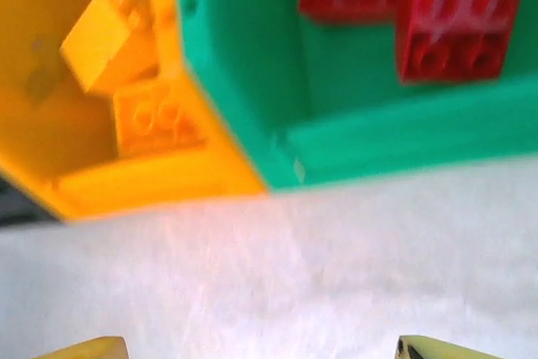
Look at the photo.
For my lab report, what is the width of the yellow brick at column 109, row 53, in centimeters?
Answer:
About 4.1 centimeters.
